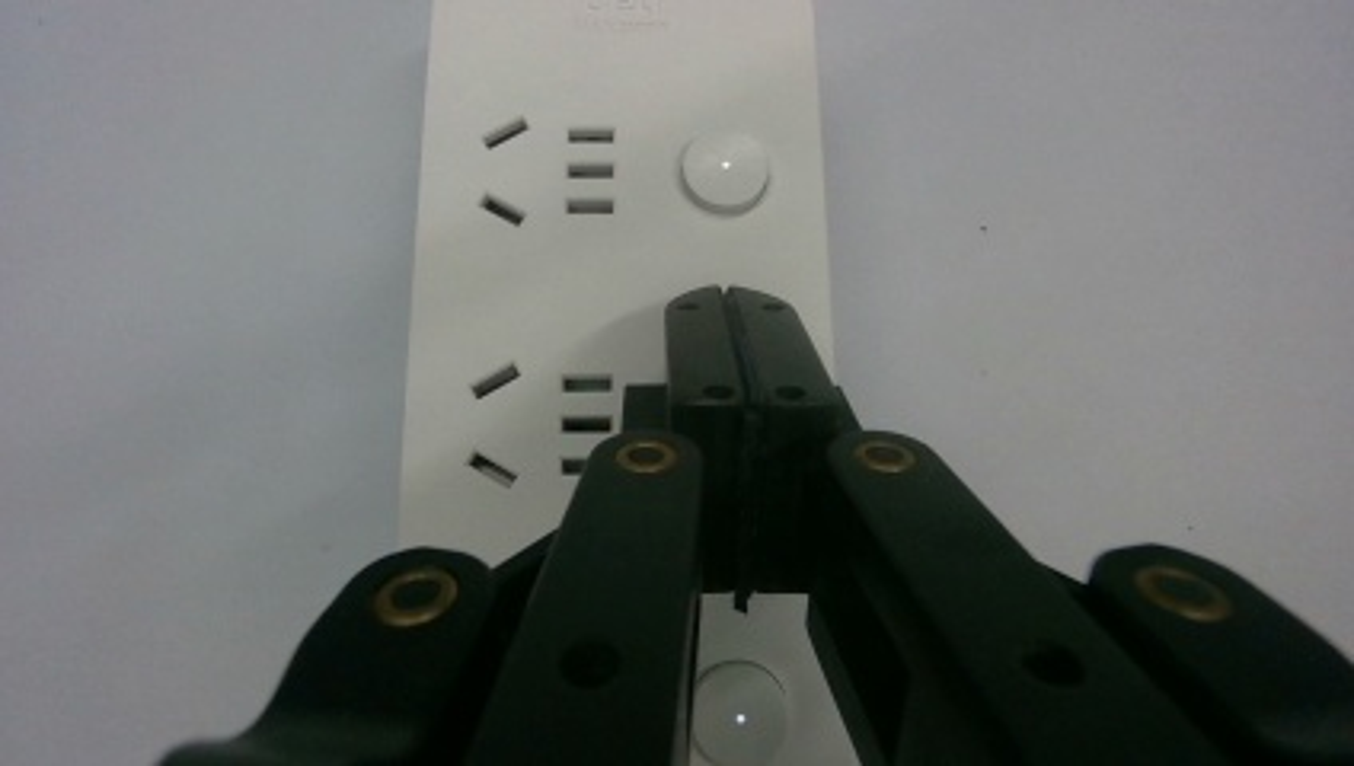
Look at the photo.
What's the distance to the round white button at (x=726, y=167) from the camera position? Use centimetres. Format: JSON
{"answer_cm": 11.4}
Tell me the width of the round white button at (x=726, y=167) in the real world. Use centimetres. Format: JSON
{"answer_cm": 1.4}
